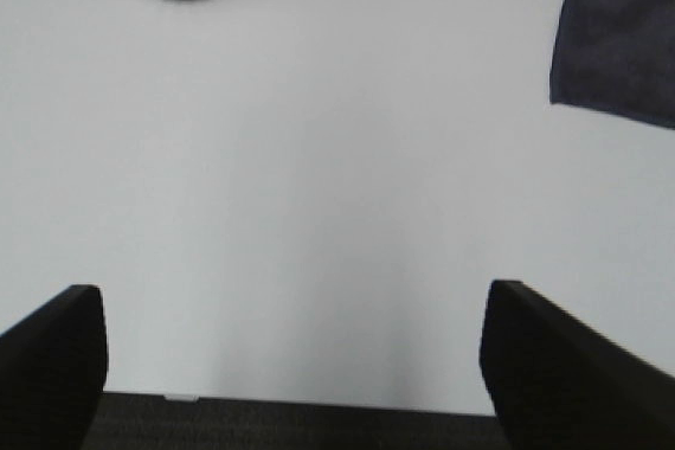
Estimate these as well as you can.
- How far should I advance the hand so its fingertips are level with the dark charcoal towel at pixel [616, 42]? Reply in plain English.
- About 306 mm.
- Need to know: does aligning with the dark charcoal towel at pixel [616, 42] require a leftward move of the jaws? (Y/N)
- N.
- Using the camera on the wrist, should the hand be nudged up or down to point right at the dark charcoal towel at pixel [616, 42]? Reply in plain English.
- Camera frame says up.
